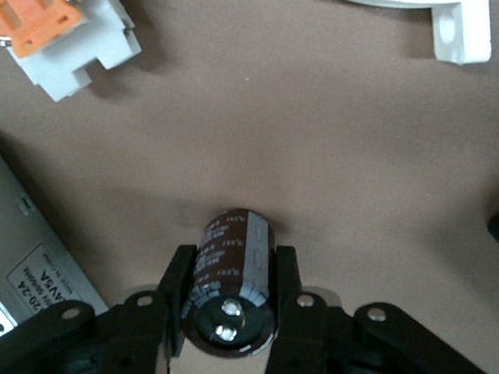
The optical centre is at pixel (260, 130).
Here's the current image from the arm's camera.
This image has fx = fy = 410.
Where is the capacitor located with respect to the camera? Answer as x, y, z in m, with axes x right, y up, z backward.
(-0.010, -0.058, -0.125)
